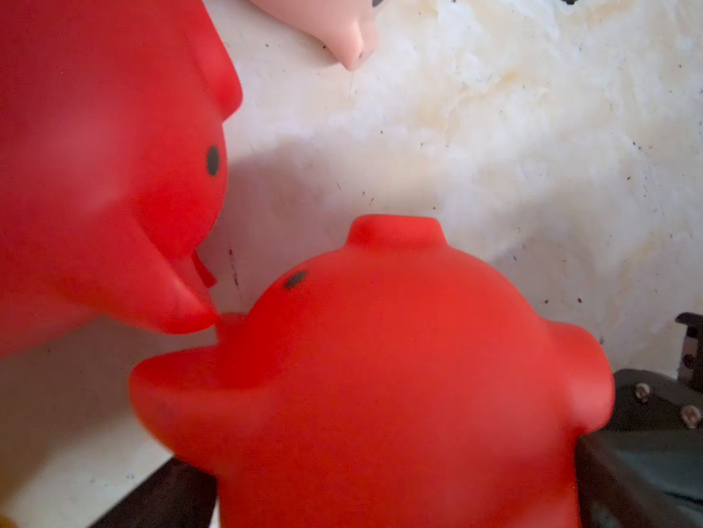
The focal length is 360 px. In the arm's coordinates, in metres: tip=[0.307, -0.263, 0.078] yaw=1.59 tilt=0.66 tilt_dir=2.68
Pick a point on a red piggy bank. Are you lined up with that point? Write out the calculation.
Red piggy bank: pixel (384, 412)
Where the gripper would land if lowered straight down: (391, 455)
Gap right in the image ~ -0.009 m
Gap up in the image ~ 0.018 m
Image right, in the arm's axes = (cos(yaw), sin(yaw)) = (cos(1.59), sin(1.59)) = (-0.019, 1.000)
Image up, in the arm's axes = (-sin(yaw), cos(yaw)) = (-1.000, -0.019)
Move = gap right * image right + gap up * image up = -0.009 * (-0.019, 1.000) + 0.018 * (-1.000, -0.019) = (-0.018, -0.009) m
Goal = tip + move = (0.307, -0.263) + (-0.018, -0.009) = (0.289, -0.272) m
Length of the move = sqrt((-0.018)**2 + (-0.009)**2) = 0.02012 m
Lined up (within 0.02 m)? 0.02012 >= 0.02, so no
